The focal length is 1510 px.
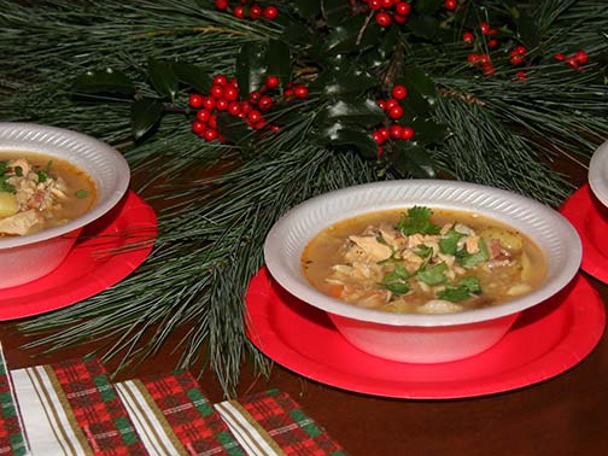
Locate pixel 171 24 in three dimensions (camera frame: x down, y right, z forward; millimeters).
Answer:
(-193, -126, 1437)

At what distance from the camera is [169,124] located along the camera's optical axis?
1.35 meters

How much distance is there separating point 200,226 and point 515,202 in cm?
26

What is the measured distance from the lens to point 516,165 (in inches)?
50.4

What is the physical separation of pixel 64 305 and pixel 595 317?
0.38m

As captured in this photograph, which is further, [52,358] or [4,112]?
[4,112]

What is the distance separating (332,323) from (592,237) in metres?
0.24

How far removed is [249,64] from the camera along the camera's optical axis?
1275 millimetres

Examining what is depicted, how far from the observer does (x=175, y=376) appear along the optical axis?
3.41ft

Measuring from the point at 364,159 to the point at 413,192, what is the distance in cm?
14

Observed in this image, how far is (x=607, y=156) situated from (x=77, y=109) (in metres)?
0.49

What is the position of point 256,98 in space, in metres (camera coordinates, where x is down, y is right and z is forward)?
(-0.11, -0.04, 1.29)

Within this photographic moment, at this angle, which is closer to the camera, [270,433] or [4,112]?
[270,433]

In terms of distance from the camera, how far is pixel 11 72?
1458mm

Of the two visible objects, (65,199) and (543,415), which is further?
(65,199)

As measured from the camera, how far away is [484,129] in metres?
1.30

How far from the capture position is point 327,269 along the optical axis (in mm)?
1051

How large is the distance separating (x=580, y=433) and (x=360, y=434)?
141mm

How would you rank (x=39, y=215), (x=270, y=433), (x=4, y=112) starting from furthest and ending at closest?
(x=4, y=112)
(x=39, y=215)
(x=270, y=433)

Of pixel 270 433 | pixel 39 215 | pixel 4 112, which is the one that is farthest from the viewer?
pixel 4 112

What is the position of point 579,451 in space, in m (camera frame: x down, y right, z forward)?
(0.14, 0.17, 0.95)

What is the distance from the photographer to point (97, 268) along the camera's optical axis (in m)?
1.16

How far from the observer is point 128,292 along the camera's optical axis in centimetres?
112
